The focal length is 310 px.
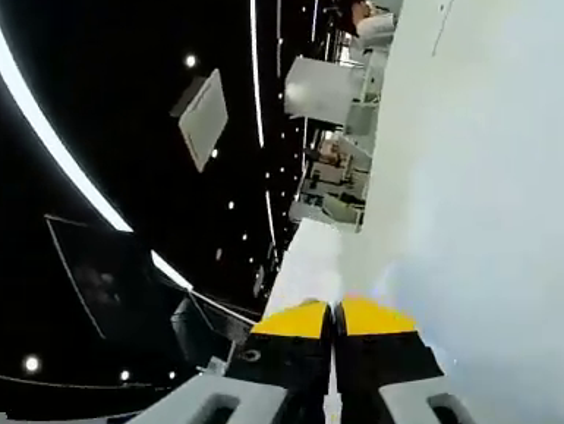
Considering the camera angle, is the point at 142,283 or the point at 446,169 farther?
the point at 142,283

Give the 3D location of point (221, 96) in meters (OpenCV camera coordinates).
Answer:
(-0.802, -1.441, 3.701)

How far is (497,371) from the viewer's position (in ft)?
0.31

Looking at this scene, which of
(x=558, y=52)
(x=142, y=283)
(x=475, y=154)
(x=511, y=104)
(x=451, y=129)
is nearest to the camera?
(x=558, y=52)

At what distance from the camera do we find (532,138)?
0.10m

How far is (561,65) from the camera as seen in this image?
0.08 m

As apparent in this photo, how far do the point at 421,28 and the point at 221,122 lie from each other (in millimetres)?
3788

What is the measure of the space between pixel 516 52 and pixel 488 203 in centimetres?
8.8

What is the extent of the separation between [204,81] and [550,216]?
391.3 centimetres

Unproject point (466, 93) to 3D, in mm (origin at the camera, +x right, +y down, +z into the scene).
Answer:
(138, -87, 190)

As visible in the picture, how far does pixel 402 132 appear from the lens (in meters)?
0.45

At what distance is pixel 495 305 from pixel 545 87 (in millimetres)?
103

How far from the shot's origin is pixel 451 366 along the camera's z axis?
13.9 centimetres

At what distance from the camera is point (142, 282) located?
101.2 cm

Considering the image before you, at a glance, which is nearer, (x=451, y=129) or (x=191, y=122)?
(x=451, y=129)

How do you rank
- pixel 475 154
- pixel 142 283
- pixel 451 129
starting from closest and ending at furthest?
pixel 475 154 → pixel 451 129 → pixel 142 283

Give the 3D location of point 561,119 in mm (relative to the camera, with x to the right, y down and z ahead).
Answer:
(109, -32, 80)

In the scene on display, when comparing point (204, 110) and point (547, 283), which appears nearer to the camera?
point (547, 283)

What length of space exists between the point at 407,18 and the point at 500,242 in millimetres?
687

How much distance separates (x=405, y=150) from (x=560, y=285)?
0.36 m

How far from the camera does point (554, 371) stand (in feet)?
0.20

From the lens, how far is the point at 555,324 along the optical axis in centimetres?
6.9

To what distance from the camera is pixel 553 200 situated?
85 mm
